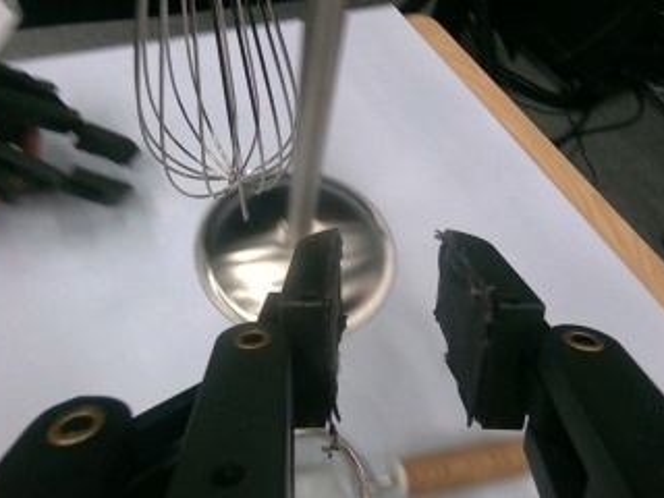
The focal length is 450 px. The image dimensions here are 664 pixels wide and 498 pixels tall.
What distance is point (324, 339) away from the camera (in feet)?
0.247

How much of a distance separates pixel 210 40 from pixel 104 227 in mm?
233

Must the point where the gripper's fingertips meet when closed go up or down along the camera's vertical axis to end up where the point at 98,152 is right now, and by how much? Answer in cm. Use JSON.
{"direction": "up", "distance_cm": 7.5}

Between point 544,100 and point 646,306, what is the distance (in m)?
1.360

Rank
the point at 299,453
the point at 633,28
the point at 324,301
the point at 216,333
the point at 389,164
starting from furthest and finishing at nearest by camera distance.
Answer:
the point at 633,28, the point at 389,164, the point at 216,333, the point at 299,453, the point at 324,301

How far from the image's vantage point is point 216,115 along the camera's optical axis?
401mm

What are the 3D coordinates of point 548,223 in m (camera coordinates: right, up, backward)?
(0.189, 0.023, -0.386)

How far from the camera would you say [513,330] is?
0.073m

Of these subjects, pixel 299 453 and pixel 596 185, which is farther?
pixel 596 185

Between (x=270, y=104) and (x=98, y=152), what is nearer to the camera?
(x=98, y=152)

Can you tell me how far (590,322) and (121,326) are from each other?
1.107ft

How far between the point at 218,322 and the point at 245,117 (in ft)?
0.639

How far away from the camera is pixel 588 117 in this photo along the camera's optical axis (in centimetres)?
151.3

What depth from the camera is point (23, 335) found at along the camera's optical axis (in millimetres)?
282

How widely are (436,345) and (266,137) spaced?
0.224 meters

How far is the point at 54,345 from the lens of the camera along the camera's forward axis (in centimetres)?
28.1

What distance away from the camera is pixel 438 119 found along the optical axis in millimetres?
437

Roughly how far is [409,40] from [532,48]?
4.418 feet

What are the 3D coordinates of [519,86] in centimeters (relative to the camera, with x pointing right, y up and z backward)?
(63.2, 54.8, -149.1)

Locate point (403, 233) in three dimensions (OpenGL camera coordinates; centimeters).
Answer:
(5.8, 1.3, -36.1)

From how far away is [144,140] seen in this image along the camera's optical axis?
373 millimetres

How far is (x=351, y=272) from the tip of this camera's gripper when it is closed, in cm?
21.9

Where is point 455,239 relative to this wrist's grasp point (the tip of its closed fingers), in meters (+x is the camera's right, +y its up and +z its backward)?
(0.014, 0.008, 0.016)

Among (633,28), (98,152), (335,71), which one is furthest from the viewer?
(633,28)

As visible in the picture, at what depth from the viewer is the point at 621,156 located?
1.430 meters

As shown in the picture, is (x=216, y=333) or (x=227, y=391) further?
(x=216, y=333)

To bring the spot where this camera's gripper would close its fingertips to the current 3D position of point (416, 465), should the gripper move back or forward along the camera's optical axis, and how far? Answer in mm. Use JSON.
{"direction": "forward", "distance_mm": 134}
